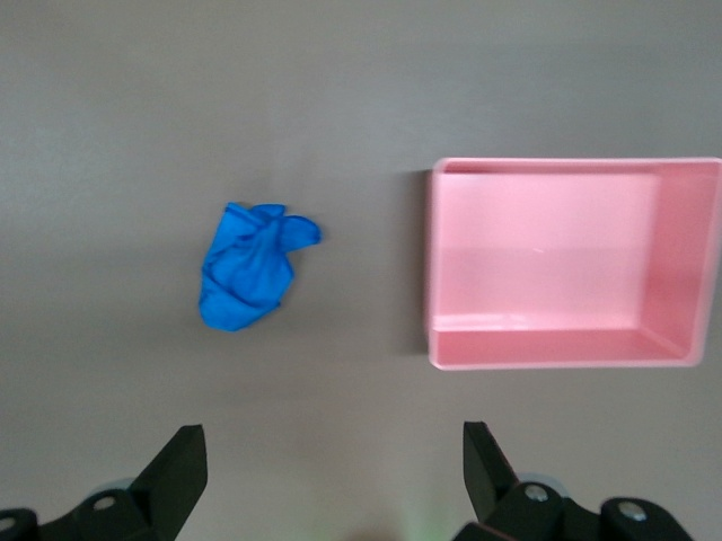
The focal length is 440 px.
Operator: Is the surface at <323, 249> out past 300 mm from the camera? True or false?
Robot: True.
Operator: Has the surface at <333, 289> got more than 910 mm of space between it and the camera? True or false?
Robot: False.
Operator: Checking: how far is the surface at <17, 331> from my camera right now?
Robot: 591 mm.
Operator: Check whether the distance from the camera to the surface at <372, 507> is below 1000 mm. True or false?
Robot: True.
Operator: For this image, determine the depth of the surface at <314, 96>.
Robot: 535 mm.
